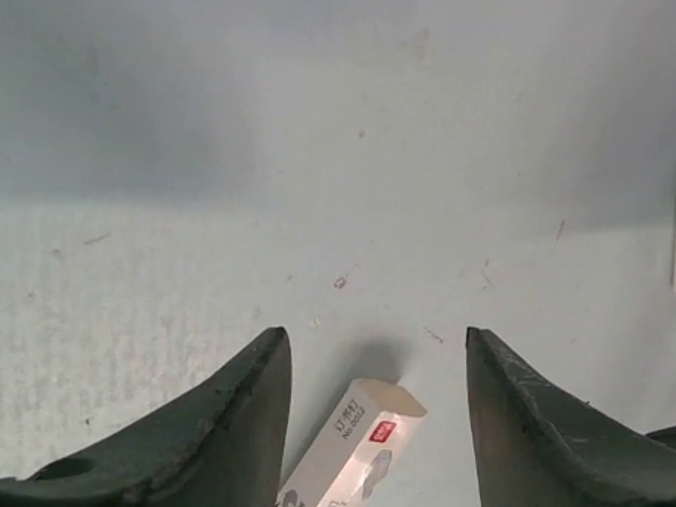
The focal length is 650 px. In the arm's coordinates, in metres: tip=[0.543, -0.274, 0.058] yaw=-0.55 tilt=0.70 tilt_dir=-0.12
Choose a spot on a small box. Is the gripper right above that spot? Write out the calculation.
Small box: pixel (344, 459)
Where the gripper would land: (287, 261)
Error right in the image ≈ 0.008 m
Error up in the image ≈ -0.077 m
Image right, in the arm's axes = (cos(yaw), sin(yaw)) = (cos(-0.55), sin(-0.55)) = (0.853, -0.523)
Image up, in the arm's axes = (-sin(yaw), cos(yaw)) = (0.523, 0.853)
Move = error right · image right + error up · image up = 0.008 · (0.853, -0.523) + (-0.077) · (0.523, 0.853) = (-0.033, -0.070) m
Goal = tip + move = (0.543, -0.274) + (-0.033, -0.070) = (0.510, -0.344) m
Distance to move = √((-0.033)² + (-0.070)²) = 0.077 m
Lined up (within 0.02 m)? 0.077 ≥ 0.02, so no
